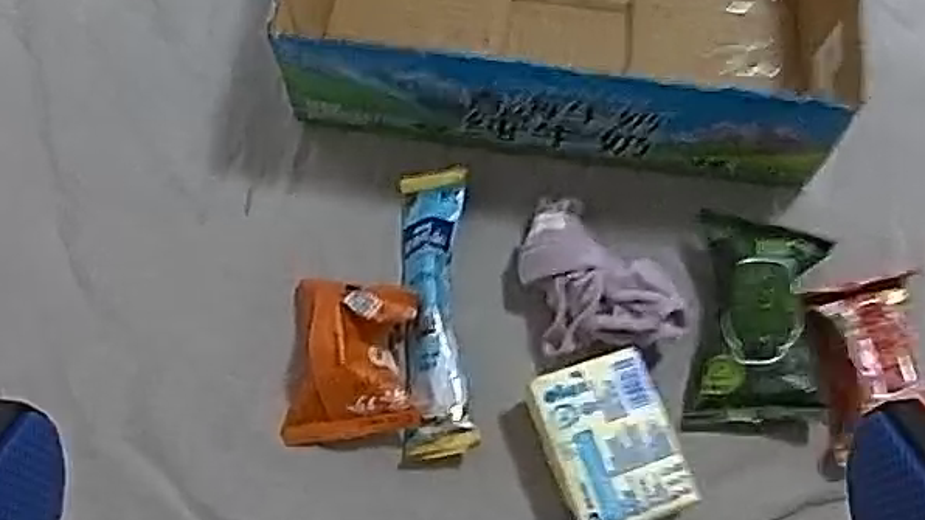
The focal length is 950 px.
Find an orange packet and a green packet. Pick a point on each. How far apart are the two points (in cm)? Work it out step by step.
Orange packet: pixel (348, 398), depth: about 50.0 cm
Green packet: pixel (753, 376), depth: about 50.5 cm
Offset in the image plane: about 22.6 cm
Depth offset = 50.5 - 50.0 = 0.5 cm
Straight-line distance = sqrt(offset in the image plane^2 + depth offset^2) = sqrt(22.6^2 + 0.5^2) = 22.6 cm
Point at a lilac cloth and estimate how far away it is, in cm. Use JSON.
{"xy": [606, 300], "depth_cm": 51.6}
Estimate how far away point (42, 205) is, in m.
0.576
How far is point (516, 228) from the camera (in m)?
0.579
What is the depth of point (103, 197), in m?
0.580
